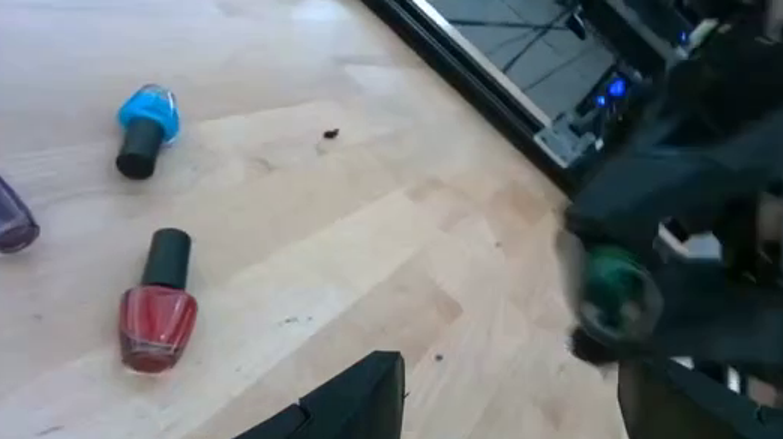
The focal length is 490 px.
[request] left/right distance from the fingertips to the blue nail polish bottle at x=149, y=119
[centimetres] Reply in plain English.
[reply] 16.7 cm left to line up with the blue nail polish bottle at x=149, y=119.
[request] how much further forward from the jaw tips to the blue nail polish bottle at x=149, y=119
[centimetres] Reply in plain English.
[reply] Something like 15.3 cm.
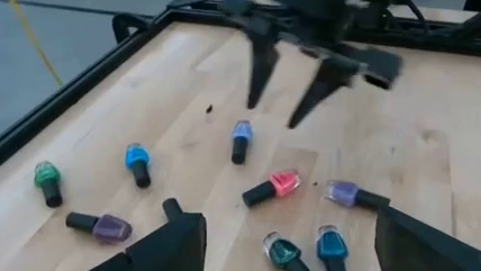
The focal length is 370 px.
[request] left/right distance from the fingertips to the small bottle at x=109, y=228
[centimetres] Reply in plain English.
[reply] 14.3 cm left to line up with the small bottle at x=109, y=228.
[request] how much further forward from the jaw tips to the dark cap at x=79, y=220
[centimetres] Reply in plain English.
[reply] Something like 19.8 cm.
